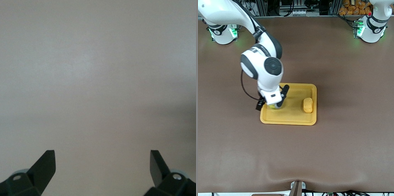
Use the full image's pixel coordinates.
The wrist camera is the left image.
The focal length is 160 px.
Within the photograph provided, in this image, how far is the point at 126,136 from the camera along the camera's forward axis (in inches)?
23.19

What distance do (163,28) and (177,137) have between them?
37.7cm

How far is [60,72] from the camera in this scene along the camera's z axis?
599 mm

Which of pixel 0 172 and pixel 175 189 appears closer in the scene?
pixel 175 189

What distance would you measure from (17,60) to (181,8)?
0.60 meters

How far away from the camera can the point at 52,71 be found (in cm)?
60.5

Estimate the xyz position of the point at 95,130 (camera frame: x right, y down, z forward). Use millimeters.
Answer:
(-8, 120, 608)

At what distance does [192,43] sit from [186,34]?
0.04 m

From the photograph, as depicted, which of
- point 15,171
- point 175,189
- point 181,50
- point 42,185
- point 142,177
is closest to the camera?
point 175,189

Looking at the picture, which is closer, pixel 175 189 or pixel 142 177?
pixel 175 189

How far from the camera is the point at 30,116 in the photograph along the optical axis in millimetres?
651

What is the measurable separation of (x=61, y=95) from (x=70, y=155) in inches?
9.44

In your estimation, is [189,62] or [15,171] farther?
[15,171]

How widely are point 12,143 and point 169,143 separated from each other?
0.62 meters

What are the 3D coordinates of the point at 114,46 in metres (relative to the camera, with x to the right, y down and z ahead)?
(0.057, -0.174, 0.548)

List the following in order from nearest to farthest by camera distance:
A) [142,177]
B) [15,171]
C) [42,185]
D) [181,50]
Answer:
[42,185], [181,50], [142,177], [15,171]

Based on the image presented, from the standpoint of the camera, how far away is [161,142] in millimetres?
568

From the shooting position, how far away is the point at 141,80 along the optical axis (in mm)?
548

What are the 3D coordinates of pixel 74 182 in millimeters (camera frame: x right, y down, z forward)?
(-92, 345, 661)

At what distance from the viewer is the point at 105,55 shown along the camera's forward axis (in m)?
0.56

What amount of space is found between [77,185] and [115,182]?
15.7cm

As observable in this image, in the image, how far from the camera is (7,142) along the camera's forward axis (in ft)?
2.27

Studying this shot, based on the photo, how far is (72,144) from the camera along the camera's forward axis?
63.6 centimetres
